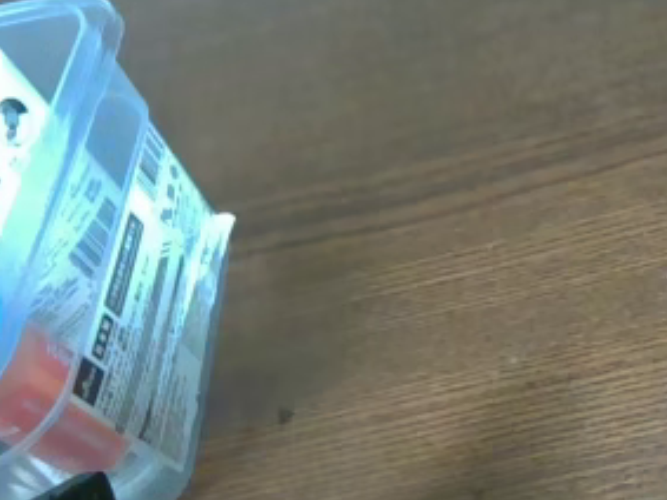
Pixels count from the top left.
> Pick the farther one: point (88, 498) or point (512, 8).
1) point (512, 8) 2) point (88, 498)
1) point (512, 8)
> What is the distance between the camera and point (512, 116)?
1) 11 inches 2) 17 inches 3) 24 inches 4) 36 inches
1) 11 inches
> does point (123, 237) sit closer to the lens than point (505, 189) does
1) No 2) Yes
2) Yes
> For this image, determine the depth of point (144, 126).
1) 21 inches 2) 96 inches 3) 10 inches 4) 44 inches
3) 10 inches
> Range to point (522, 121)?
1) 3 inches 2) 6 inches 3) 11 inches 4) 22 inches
3) 11 inches
